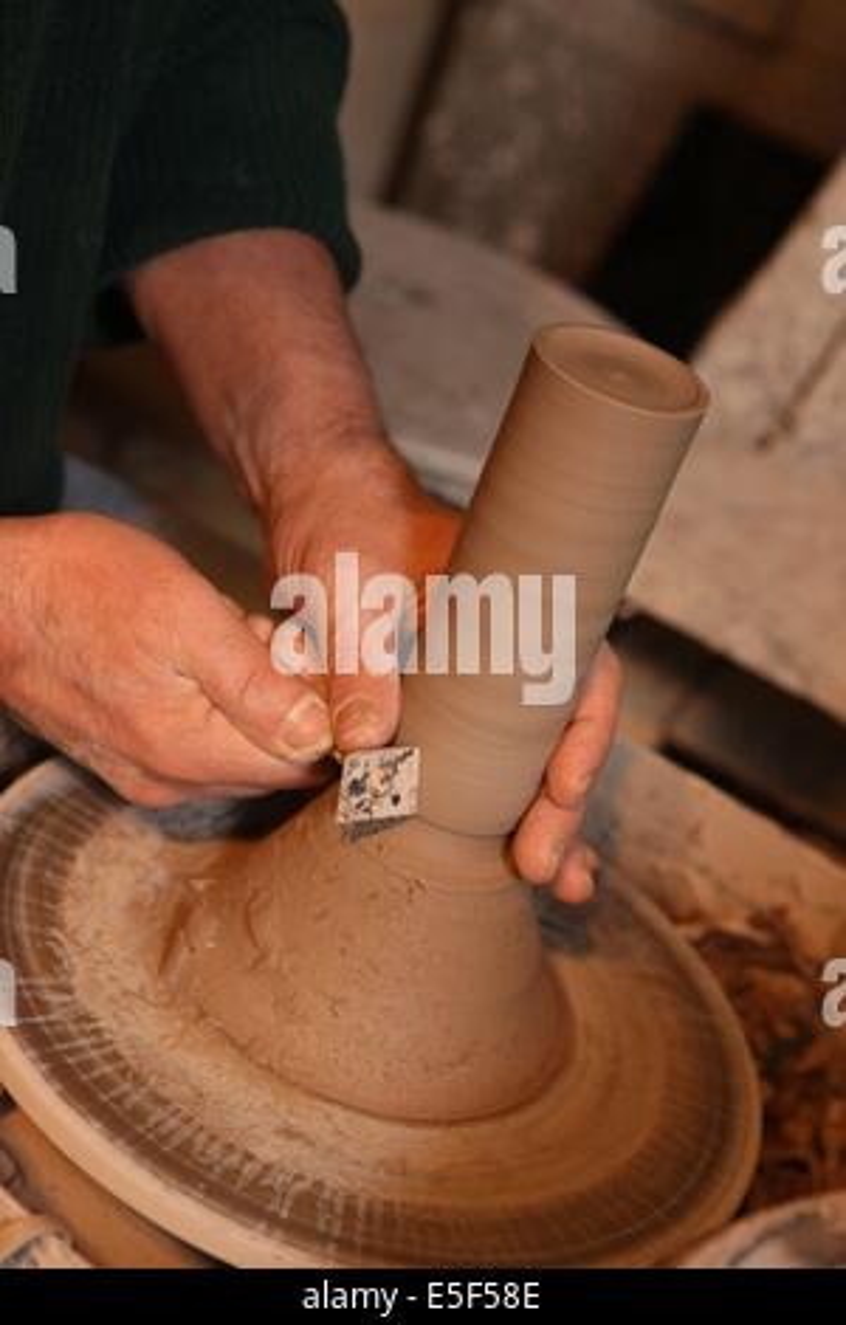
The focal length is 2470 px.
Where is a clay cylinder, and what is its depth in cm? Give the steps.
Pixel: (537, 534)
Edge pixels: (446, 827), (633, 336)
Size in pixels = sqrt((633 - 446)**2 + (827 - 336)**2) = 525 px
Real size ~ 21.4 cm
Distance from the camera = focal length * real size / size in pixels = 2470 * 21.4 / 525 = 100.7 cm
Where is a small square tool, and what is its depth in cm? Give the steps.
Pixel: (379, 787)
Edge pixels: (345, 833), (410, 745)
Size in pixels = sqrt((410 - 345)**2 + (833 - 745)**2) = 109 px
Real size ~ 4.7 cm
Distance from the camera = focal length * real size / size in pixels = 2470 * 4.7 / 109 = 106.5 cm
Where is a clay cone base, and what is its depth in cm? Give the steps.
Pixel: (373, 968)
Edge pixels: (173, 897), (568, 1036)
Size in pixels = sqrt((568 - 173)**2 + (1036 - 897)**2) = 419 px
Real size ~ 18.8 cm
Distance from the camera = focal length * real size / size in pixels = 2470 * 18.8 / 419 = 110.8 cm
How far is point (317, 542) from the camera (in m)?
1.228
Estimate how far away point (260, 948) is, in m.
1.116
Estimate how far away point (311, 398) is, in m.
1.309
